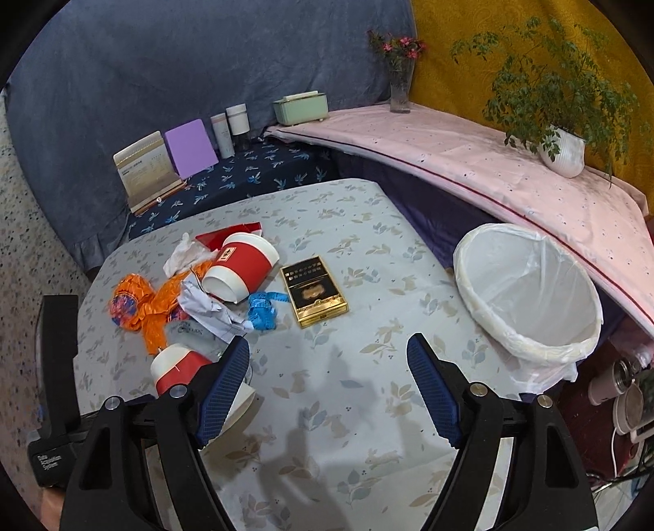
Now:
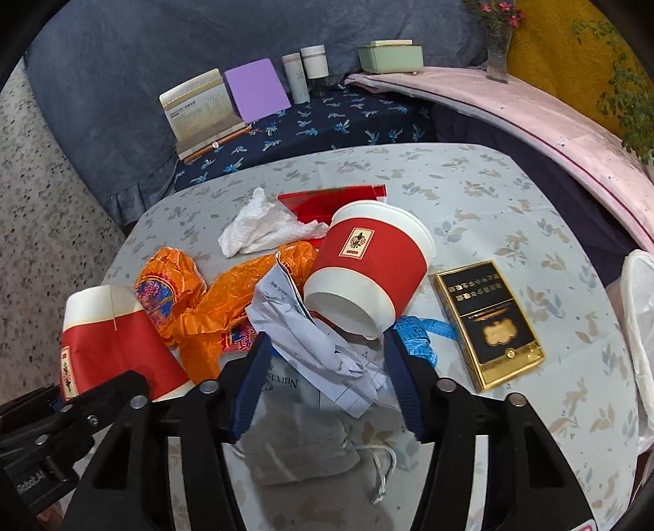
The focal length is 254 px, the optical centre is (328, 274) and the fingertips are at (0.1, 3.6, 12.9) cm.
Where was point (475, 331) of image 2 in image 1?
[297, 293]
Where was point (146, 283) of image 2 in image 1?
[118, 297]
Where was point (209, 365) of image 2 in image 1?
[159, 332]
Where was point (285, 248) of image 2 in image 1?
[197, 265]
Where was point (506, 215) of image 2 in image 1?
[346, 226]
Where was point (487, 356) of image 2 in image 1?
[302, 305]
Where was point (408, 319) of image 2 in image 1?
[259, 292]
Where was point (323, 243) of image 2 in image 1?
[215, 258]
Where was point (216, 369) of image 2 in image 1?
[163, 333]
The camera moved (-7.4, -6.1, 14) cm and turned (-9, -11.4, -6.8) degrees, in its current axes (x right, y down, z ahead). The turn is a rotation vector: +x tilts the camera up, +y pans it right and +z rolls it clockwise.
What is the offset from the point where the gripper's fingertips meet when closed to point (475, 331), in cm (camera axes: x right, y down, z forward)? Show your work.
Match in image 1: (297, 293)
Lens distortion: too large to triangulate
Depth by eye ≈ 14.2 cm
Right of the camera ≈ 9.5 cm
Down from the camera ≈ 3.7 cm
Offset = (right, down, depth) - fingertips = (9.5, 3.7, 14.2) - (0.1, 3.6, 12.9) = (9.4, 0.1, 1.3) cm
Would closing now pinch that exact spot? no
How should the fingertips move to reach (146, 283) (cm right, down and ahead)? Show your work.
Match in image 1: (118, 297)
Lens distortion: too large to triangulate
Depth by eye ≈ 21.8 cm
Right of the camera ≈ -19.4 cm
Down from the camera ≈ 1.0 cm
Offset = (right, down, depth) - fingertips = (-19.4, 1.0, 21.8) - (0.1, 3.6, 12.9) = (-19.5, -2.6, 8.9) cm
Would closing now pinch that exact spot? no
